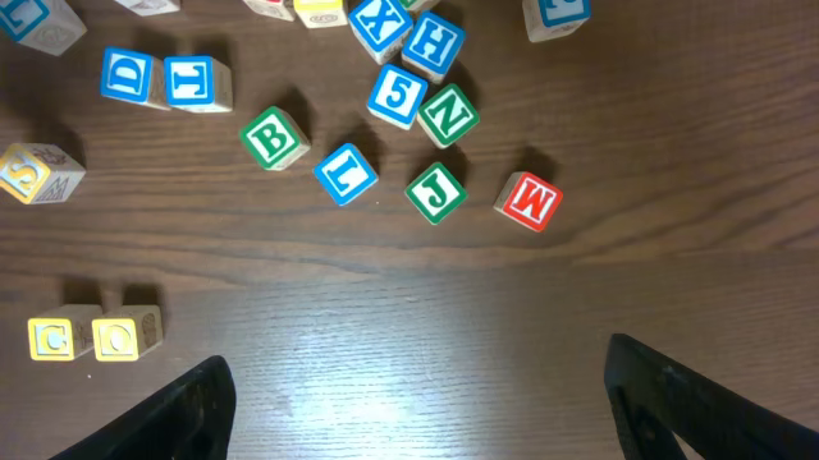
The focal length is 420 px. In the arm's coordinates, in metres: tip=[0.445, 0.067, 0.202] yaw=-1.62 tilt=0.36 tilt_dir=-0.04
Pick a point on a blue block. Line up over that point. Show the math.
Blue block: pixel (346, 173)
Where the gripper would land: (408, 255)
Offset right in the image ≈ -0.040 m
Offset up in the image ≈ 0.057 m
Image right, in the arm's axes = (cos(yaw), sin(yaw)) = (cos(-1.62), sin(-1.62)) = (-0.049, -0.999)
Image up, in the arm's axes = (-sin(yaw), cos(yaw)) = (0.999, -0.049)
Move = offset right × image right + offset up × image up = -0.040 × (-0.049, -0.999) + 0.057 × (0.999, -0.049) = (0.059, 0.037) m
Goal = tip + move = (0.445, 0.067) + (0.059, 0.037) = (0.504, 0.104) m
Length of the move = √(0.059² + 0.037²) = 0.070 m
Lined up already (within 0.02 m)? 0.070 ≥ 0.02, so no
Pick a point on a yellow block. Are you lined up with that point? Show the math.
Yellow block: pixel (23, 171)
Where the gripper would land: (408, 255)
Offset right in the image ≈ -0.251 m
Offset up in the image ≈ 0.059 m
Image right, in the arm's axes = (cos(yaw), sin(yaw)) = (cos(-1.62), sin(-1.62)) = (-0.049, -0.999)
Image up, in the arm's axes = (-sin(yaw), cos(yaw)) = (0.999, -0.049)
Move = offset right × image right + offset up × image up = -0.251 × (-0.049, -0.999) + 0.059 × (0.999, -0.049) = (0.071, 0.248) m
Goal = tip + move = (0.445, 0.067) + (0.071, 0.248) = (0.516, 0.315) m
Length of the move = √(0.071² + 0.248²) = 0.258 m
Lined up (within 0.02 m)? 0.258 ≥ 0.02, so no
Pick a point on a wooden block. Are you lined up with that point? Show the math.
Wooden block: pixel (129, 334)
Where the gripper would land: (408, 255)
Offset right in the image ≈ -0.190 m
Offset up in the image ≈ -0.051 m
Image right, in the arm's axes = (cos(yaw), sin(yaw)) = (cos(-1.62), sin(-1.62)) = (-0.049, -0.999)
Image up, in the arm's axes = (-sin(yaw), cos(yaw)) = (0.999, -0.049)
Move = offset right × image right + offset up × image up = -0.190 × (-0.049, -0.999) + (-0.051) × (0.999, -0.049) = (-0.042, 0.192) m
Goal = tip + move = (0.445, 0.067) + (-0.042, 0.192) = (0.403, 0.259) m
Length of the move = √((-0.042)² + 0.192²) = 0.197 m
Lined up (within 0.02 m)? 0.197 ≥ 0.02, so no
